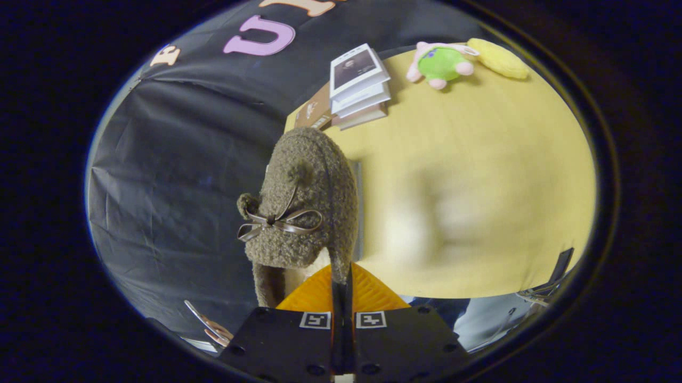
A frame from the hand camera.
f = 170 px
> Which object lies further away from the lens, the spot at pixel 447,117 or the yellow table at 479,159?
That would be the spot at pixel 447,117.
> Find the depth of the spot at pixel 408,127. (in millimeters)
Depth: 363 mm.
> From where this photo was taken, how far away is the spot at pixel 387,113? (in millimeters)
Approximately 404 mm.
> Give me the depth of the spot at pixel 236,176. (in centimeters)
I'd estimate 79.8 cm.
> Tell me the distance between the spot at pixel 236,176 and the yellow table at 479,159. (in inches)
It comes to 39.3 in.
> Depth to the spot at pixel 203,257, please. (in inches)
Its depth is about 23.3 in.
